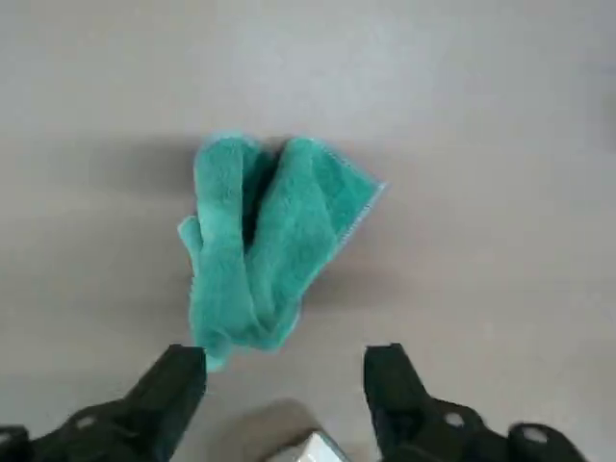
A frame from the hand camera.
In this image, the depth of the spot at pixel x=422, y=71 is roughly 235 millimeters.
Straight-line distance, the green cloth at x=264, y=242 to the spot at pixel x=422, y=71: 147 millimeters.
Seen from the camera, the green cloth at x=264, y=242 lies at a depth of 224 millimeters.
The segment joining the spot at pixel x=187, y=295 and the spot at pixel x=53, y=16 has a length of 191 millimeters.
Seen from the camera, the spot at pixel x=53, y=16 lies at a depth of 216 millimeters.
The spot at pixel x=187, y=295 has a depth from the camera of 273 millimeters.
